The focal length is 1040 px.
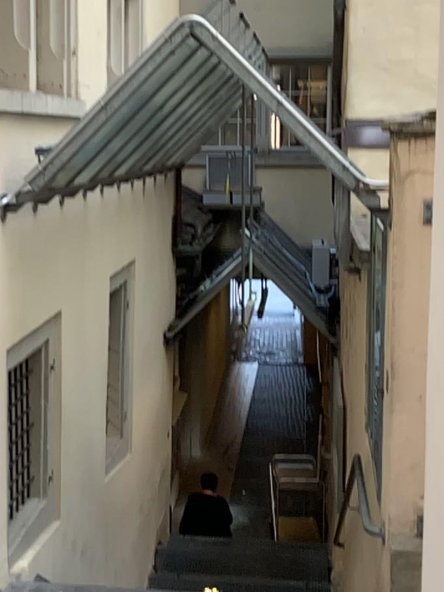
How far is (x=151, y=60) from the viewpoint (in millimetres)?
4834

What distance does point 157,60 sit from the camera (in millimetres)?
4835

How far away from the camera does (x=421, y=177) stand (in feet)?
14.5

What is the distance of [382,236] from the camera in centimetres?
465

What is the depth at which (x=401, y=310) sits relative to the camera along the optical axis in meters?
4.54

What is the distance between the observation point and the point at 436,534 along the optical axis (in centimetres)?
273

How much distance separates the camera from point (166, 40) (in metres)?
4.81
